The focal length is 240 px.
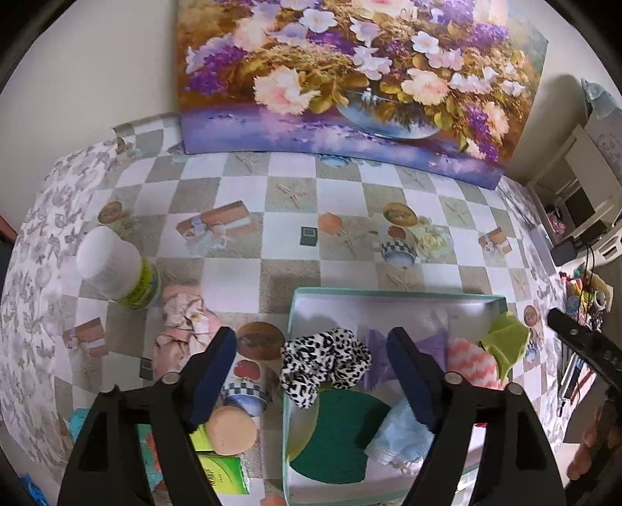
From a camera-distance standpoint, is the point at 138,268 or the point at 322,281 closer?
the point at 138,268

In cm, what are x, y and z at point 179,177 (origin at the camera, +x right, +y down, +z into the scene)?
(-19.2, -13.3, 29.5)

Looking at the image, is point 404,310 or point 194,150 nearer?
point 404,310

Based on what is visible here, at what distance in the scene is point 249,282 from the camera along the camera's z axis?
0.251 metres

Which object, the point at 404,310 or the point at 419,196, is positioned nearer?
the point at 404,310

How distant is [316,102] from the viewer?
0.883 ft

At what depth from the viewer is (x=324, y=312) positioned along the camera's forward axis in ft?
0.797

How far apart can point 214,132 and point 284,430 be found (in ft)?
1.239

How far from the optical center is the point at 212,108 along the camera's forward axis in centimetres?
25.9

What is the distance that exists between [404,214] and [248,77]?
0.287 meters

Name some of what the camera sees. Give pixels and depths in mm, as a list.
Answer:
- leopard-print scrunchie (325, 360): 193 mm
- pink cloth (182, 322): 204 mm
- shallow teal-rimmed box (396, 294): 239 mm
- purple cloth (431, 345): 205 mm
- pink-and-white knitted cloth (472, 361): 183 mm
- round peach sponge (232, 430): 165 mm

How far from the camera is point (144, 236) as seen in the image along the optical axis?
0.254 metres

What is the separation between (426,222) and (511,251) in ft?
0.675

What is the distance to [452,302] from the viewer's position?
263 mm

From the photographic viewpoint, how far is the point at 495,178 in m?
0.350

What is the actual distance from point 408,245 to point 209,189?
10.83 inches

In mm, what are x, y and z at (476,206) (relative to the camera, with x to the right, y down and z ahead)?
(299, -110, 342)

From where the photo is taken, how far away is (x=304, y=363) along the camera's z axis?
0.182 metres
